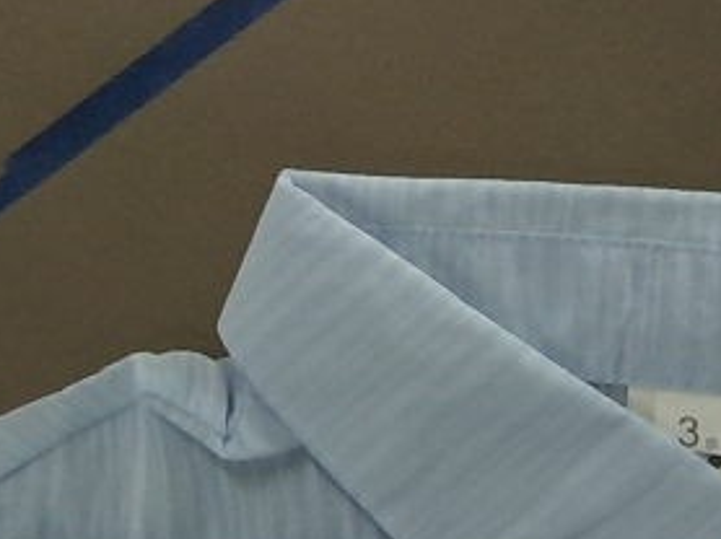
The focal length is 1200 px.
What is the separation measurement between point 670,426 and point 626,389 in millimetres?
11

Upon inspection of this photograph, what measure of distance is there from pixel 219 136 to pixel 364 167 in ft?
0.110

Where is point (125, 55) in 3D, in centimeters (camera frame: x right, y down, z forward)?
(-5.4, -4.9, 26.8)

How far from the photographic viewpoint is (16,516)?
270mm

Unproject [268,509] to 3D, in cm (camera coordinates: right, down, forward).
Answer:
(-2.0, 5.1, 26.2)

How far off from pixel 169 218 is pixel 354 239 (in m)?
0.042

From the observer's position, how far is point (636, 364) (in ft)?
0.823

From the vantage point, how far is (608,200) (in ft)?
0.823

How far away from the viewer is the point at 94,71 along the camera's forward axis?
0.269 metres

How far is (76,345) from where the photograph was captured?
10.61 inches

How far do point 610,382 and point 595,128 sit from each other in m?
0.053

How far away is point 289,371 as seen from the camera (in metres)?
0.261

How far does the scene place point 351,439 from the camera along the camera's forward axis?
0.259 meters

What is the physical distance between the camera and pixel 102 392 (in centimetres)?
26.7

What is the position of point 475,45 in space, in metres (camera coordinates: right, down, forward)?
(0.025, -0.049, 0.258)

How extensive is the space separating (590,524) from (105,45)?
0.484ft

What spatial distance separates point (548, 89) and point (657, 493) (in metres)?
0.085

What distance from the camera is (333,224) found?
259 mm
